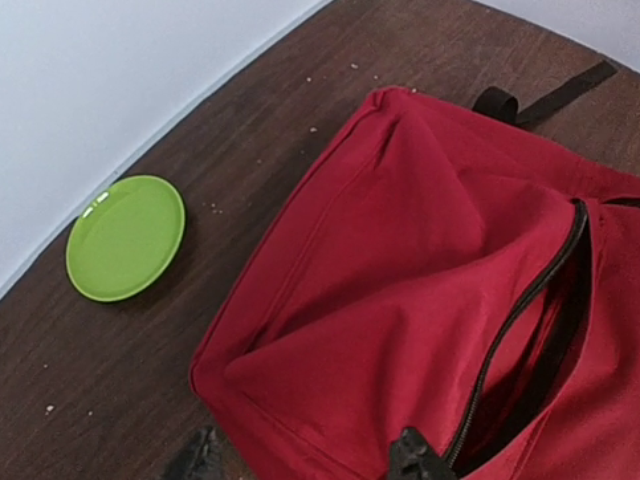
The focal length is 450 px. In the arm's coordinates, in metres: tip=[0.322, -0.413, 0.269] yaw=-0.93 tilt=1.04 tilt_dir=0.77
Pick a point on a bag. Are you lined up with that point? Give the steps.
Bag: at (464, 283)
Where the gripper would land, going straight down: (365, 469)
Gap right in the image ≈ 0.057 m
Gap up in the image ≈ 0.078 m
Image right, in the arm's axes = (cos(yaw), sin(yaw)) = (cos(-0.93), sin(-0.93)) = (0.598, -0.802)
Image up, in the arm's axes = (-sin(yaw), cos(yaw)) = (0.802, 0.598)
Move = gap right · image right + gap up · image up = 0.057 · (0.598, -0.802) + 0.078 · (0.802, 0.598) = (0.097, 0.001) m
New position = tip + move = (0.322, -0.413) + (0.097, 0.001) = (0.419, -0.412) m
Length of the move = √(0.097² + 0.001²) = 0.097 m
Lined up (within 0.02 m)? 0.097 ≥ 0.02, so no
